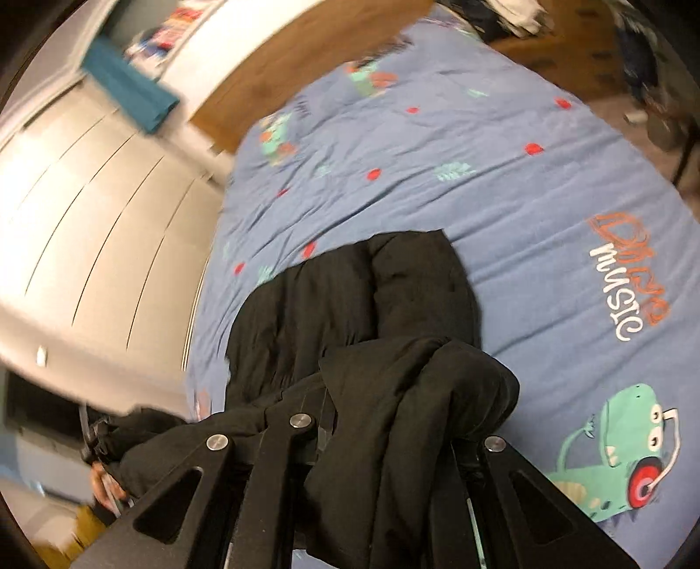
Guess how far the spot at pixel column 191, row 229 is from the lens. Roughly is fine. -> 133 cm
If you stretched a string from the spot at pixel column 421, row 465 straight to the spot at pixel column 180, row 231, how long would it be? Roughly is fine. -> 163 cm
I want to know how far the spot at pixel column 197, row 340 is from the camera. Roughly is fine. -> 82 cm
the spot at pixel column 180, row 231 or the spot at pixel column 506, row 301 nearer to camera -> the spot at pixel column 506, row 301
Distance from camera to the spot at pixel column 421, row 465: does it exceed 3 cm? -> yes
